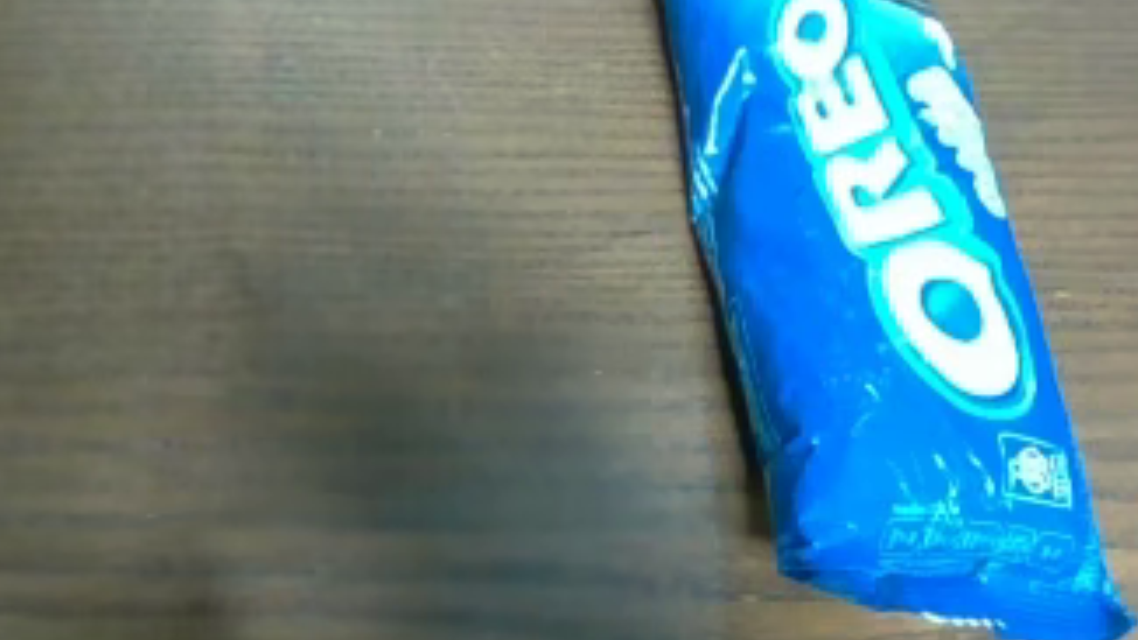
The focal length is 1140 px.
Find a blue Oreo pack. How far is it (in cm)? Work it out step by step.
Location: (877, 299)
Edges: (702, 245), (987, 159)
Span in pixels = √((987 - 702)² + (245 - 159)²) = 298 px
Real span ≈ 5.1 cm
Depth = focal length · real span / span in pixels = 1140 · 5.1 / 298 = 19.5 cm
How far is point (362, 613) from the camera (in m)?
0.181
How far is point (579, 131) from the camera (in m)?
0.230
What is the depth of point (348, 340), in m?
0.204
